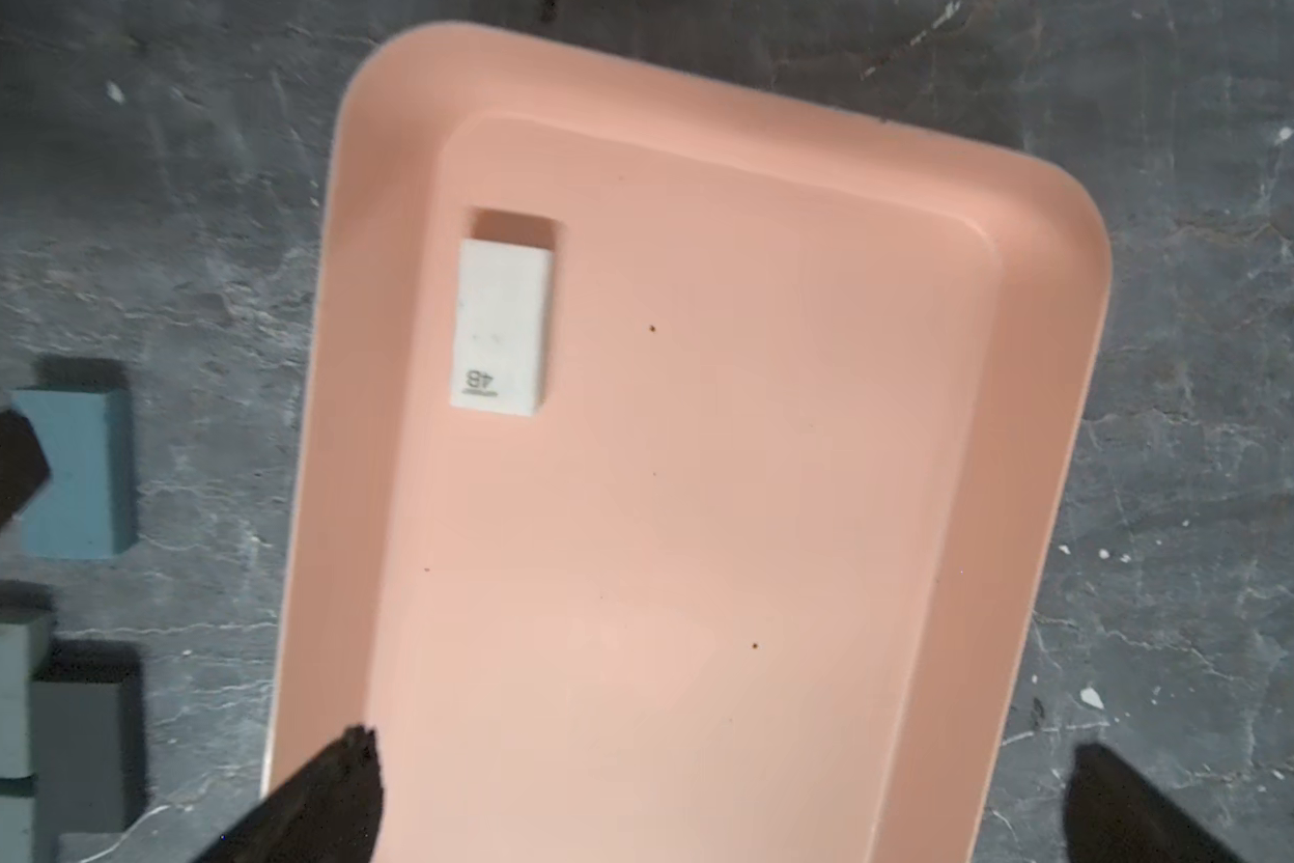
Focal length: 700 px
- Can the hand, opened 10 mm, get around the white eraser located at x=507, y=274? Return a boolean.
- False
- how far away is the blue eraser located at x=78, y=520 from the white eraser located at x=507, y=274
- About 135 mm
